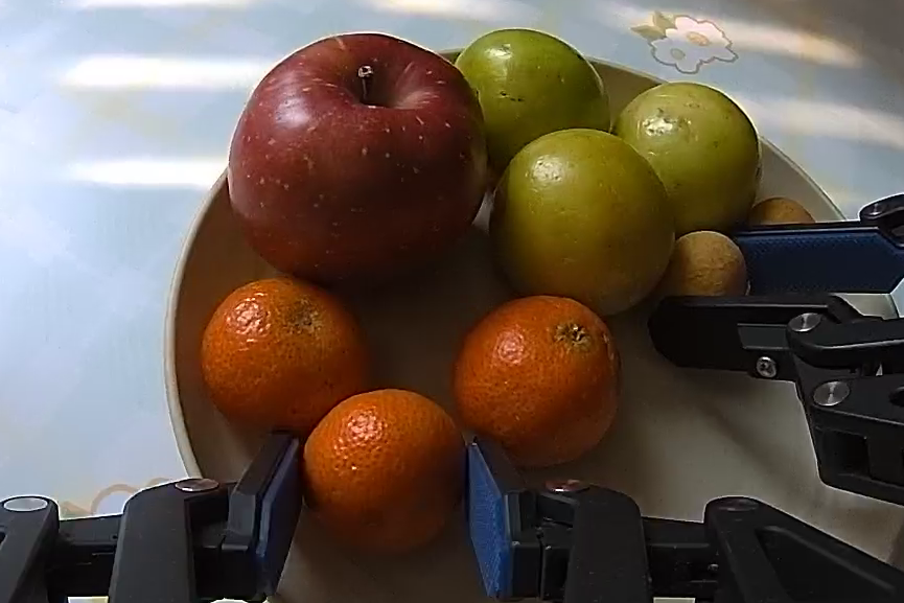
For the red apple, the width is 0.06 meters.
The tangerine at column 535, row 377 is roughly 0.04 meters across.
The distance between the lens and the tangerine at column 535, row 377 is 0.16 meters.
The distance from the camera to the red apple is 0.17 meters.
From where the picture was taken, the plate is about 0.19 meters away.
